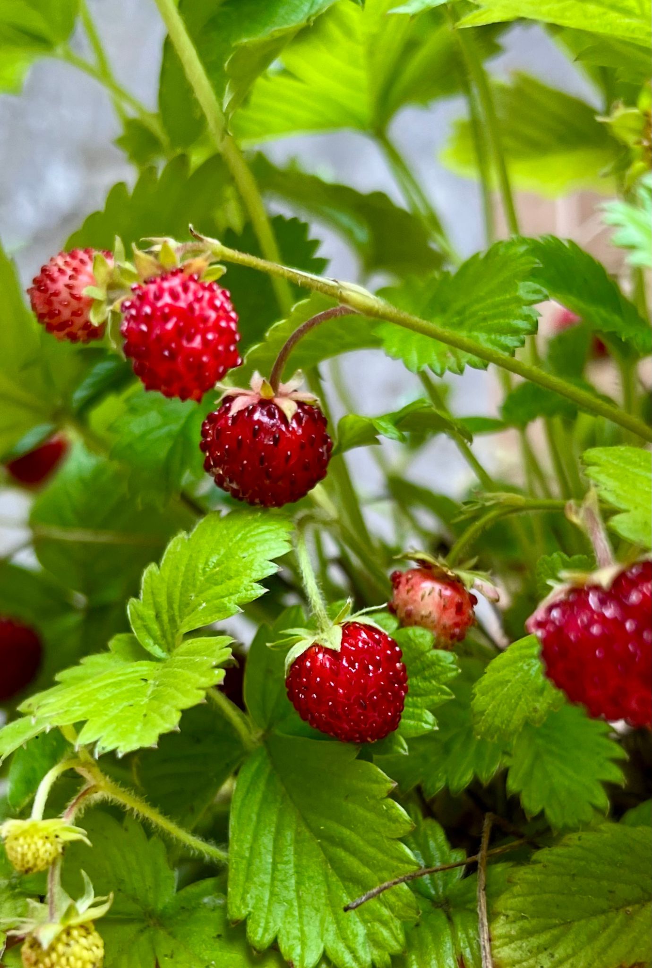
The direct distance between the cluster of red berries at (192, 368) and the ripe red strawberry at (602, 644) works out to 0.047 m.
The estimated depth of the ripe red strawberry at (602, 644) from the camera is 0.120 m.
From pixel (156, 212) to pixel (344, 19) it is 0.036 m.
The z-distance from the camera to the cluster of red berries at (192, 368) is 0.133 m.
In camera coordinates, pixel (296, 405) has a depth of 0.146 m.
